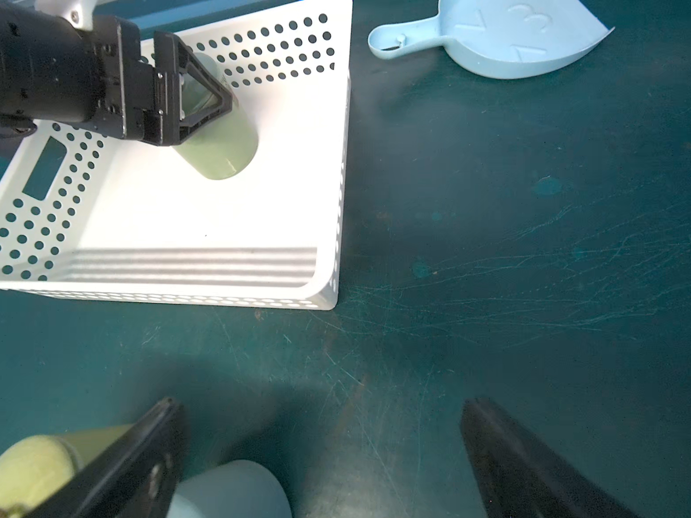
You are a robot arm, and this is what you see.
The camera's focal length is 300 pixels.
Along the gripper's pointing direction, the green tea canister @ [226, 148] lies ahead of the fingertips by 0.247 metres.
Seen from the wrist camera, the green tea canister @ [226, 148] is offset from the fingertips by 0.098 metres left.
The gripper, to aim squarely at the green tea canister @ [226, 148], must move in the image up.
